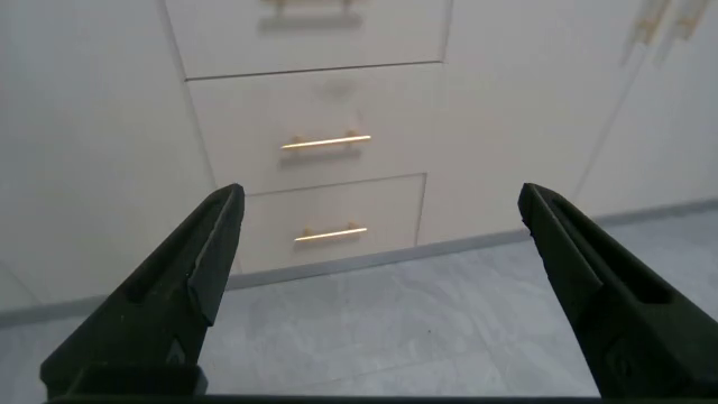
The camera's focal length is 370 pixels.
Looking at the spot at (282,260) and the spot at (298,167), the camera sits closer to the spot at (298,167).
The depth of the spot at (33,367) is 73.8 cm.
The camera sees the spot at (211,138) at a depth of 61.2 cm.
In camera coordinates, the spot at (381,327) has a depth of 79.7 cm.
